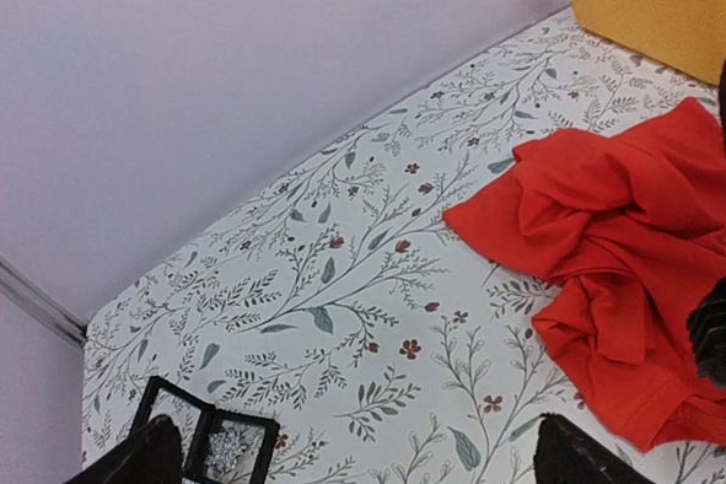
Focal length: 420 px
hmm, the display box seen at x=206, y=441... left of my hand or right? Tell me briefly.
Left, no doubt.
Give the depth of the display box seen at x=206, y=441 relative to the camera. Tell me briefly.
I'd estimate 31.0 cm.
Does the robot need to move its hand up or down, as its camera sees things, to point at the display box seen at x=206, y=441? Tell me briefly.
Camera frame says down.
